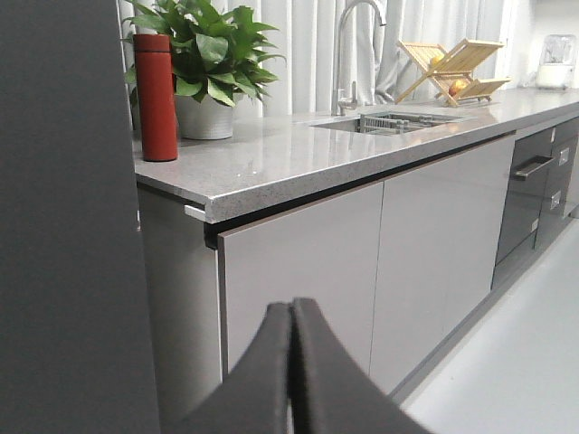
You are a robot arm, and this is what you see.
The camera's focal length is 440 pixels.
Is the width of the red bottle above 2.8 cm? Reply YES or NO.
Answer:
YES
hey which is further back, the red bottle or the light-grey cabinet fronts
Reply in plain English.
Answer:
The light-grey cabinet fronts are more distant.
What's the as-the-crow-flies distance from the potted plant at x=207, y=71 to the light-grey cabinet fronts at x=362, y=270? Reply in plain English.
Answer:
Close to 57.7 cm.
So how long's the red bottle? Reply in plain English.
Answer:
Around 23.4 cm, longest side.
